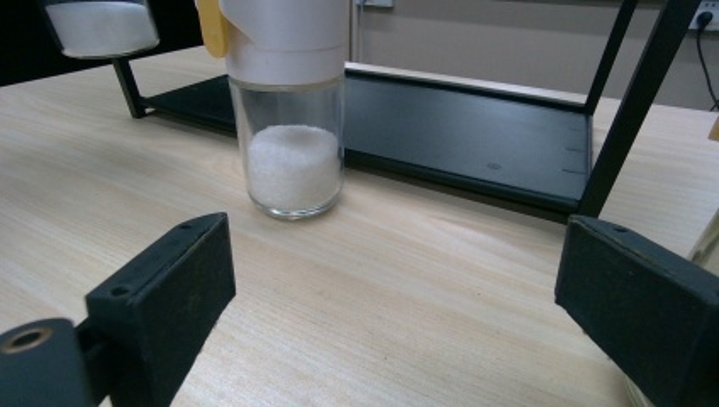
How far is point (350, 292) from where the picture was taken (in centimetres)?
17.3

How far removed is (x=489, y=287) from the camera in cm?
17.7

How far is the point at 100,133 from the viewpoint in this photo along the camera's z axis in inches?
12.64

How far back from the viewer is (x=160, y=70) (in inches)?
19.66

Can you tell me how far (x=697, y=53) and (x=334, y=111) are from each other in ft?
5.283

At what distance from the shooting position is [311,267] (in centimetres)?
18.7

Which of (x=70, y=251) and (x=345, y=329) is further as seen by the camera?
(x=70, y=251)

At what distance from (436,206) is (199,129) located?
8.96 inches

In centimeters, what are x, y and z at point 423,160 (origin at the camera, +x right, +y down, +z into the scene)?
(4.6, -3.1, 26.6)

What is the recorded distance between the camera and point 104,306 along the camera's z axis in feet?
0.181

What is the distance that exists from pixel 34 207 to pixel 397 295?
0.228m

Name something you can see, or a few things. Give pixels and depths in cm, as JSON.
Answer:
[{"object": "table", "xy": [382, 289], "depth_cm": 17.5}]

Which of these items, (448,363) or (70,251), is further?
(70,251)

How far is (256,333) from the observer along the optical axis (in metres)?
0.154

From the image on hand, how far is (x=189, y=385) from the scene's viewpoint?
134 millimetres

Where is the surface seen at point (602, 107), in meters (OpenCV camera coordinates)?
(0.271, -0.106, 0.406)

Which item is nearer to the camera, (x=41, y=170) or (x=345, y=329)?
(x=345, y=329)

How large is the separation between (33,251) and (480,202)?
25.6cm
